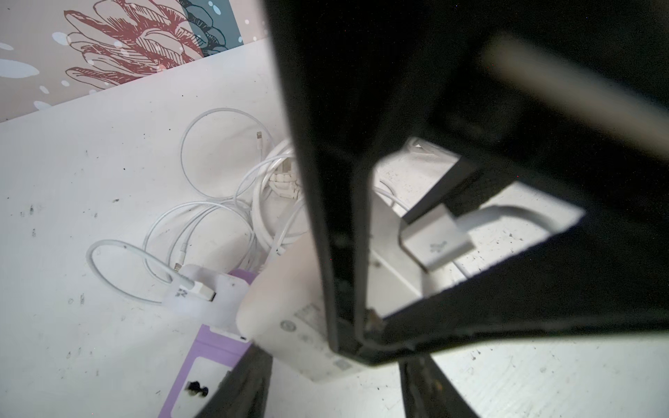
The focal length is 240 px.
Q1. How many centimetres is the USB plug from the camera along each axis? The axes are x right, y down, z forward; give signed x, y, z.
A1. (2.6, 0.8, 6.0)

